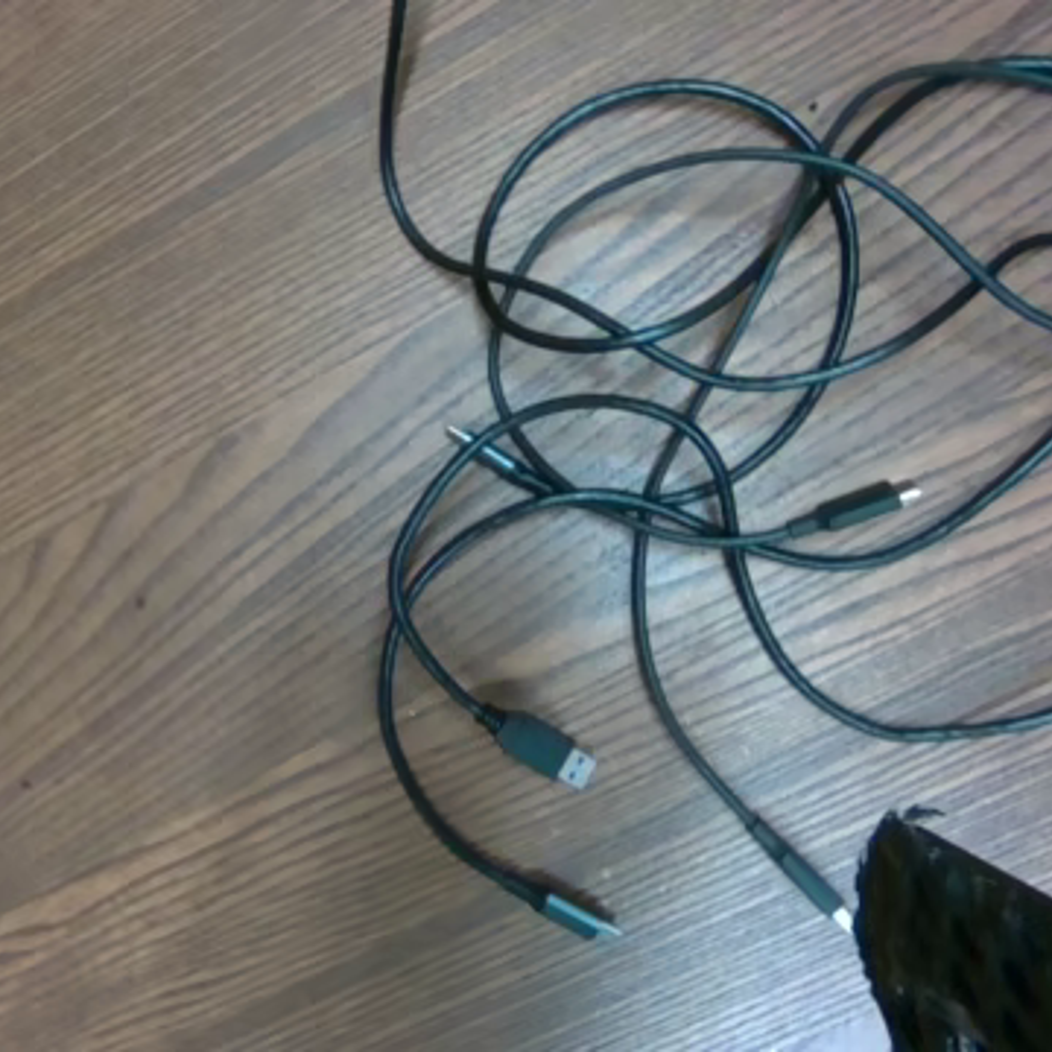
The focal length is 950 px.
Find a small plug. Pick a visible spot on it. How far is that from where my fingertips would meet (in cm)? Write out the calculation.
Where the fingertips would meet: pixel (402, 863), depth ~ 9.5 cm
Small plug: pixel (536, 743), depth ~ 32.5 cm
Ahead = object depth - fingertip depth = 32.5 - 9.5 = 23.0 cm
Right of the fingertips ~ 4.3 cm
Down from the fingertips ~ 4.0 cm
Total distance = sqrt(ahead**2 + right**2 + down**2) = sqrt(23.0**2 + 4.3**2 + 4.0**2) = 23.7 cm
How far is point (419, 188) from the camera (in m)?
0.351
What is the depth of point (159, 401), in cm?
36.3
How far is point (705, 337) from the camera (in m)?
0.335
